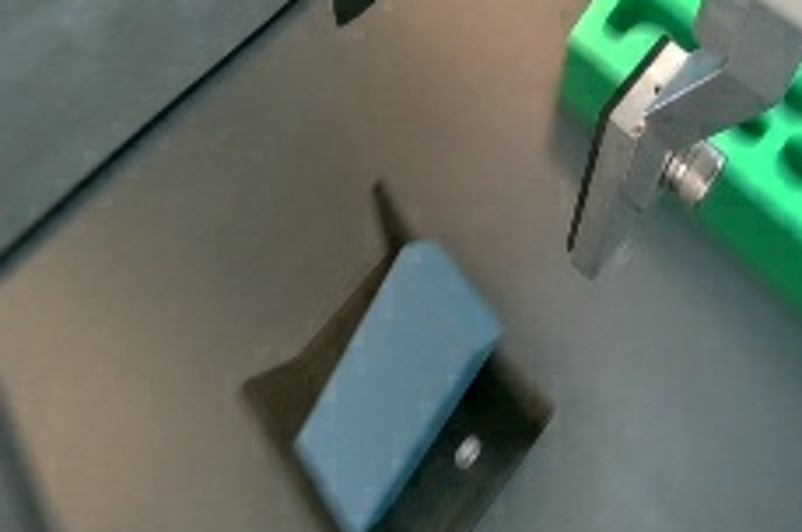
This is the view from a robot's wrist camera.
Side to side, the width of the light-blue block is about 5.2 centimetres.
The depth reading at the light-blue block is 24.0 centimetres.
